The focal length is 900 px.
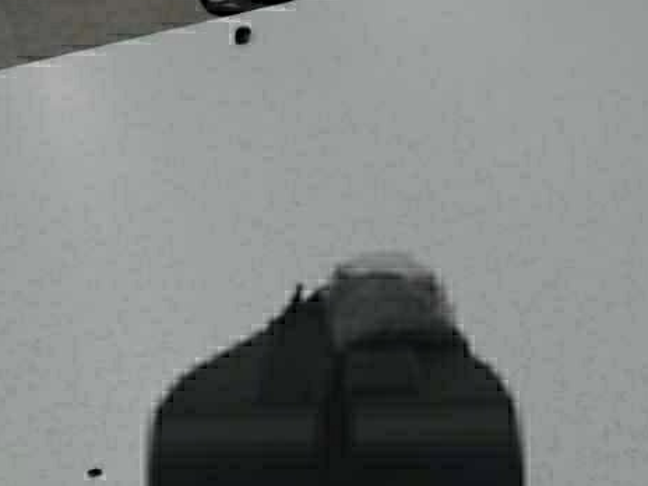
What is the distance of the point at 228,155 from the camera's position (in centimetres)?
89.8

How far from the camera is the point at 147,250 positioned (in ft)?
2.602

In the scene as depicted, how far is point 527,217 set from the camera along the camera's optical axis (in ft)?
2.604

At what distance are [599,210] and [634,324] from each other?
5.66 inches

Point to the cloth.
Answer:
(380, 298)

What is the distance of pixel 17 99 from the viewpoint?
1.011 meters

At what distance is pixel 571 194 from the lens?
815 mm

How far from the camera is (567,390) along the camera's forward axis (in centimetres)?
63.9

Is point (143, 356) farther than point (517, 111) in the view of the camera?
No

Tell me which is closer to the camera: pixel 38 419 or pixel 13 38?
pixel 38 419

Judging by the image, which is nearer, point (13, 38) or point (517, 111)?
point (517, 111)

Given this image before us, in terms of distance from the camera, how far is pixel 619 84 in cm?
95.8

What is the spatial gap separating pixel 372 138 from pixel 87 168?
0.281 meters

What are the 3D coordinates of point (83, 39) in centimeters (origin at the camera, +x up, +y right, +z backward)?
(65.5, -77.4, -295.6)

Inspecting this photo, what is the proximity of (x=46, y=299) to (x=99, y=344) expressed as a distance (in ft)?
0.252

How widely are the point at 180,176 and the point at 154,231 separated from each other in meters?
0.083

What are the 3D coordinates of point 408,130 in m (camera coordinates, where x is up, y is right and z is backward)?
(0.114, 0.086, -0.914)

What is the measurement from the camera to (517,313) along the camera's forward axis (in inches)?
27.66
